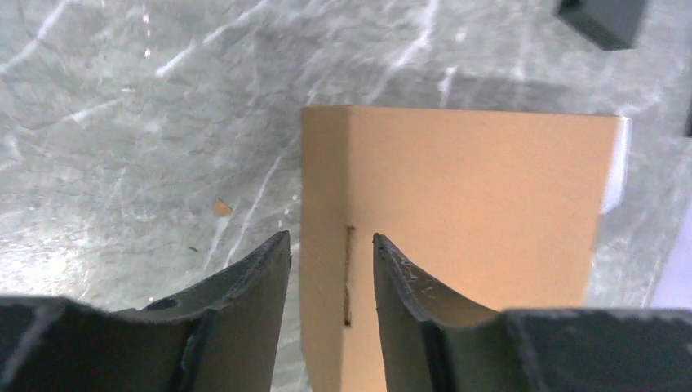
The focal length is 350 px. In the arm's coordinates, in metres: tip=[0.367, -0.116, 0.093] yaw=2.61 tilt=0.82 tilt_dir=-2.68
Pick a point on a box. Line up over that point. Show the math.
Box: at (474, 184)
Where the gripper would land: (266, 198)
Gap right in the image ≈ 0.111 m
Gap up in the image ≈ 0.011 m
Image right, in the arm's axes = (cos(yaw), sin(yaw)) = (cos(2.61), sin(2.61)) = (-0.862, 0.507)
Image up, in the arm's axes = (-sin(yaw), cos(yaw)) = (-0.507, -0.862)
Move = gap right · image right + gap up · image up = 0.111 · (-0.862, 0.507) + 0.011 · (-0.507, -0.862) = (-0.101, 0.047) m
Target = tip + move = (0.367, -0.116) + (-0.101, 0.047) = (0.266, -0.069) m
Length of the move = √((-0.101)² + 0.047²) = 0.111 m
Already lined up (within 0.02 m)? 0.111 ≥ 0.02, so no
